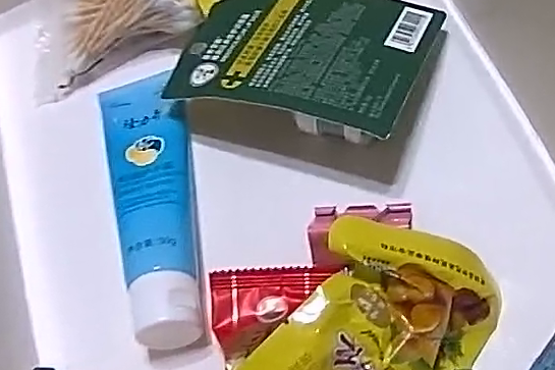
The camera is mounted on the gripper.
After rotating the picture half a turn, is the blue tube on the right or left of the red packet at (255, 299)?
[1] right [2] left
[1] right
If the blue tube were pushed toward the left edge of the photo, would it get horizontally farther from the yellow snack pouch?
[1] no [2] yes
[2] yes
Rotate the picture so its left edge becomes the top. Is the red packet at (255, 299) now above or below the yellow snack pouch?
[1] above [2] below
[1] above
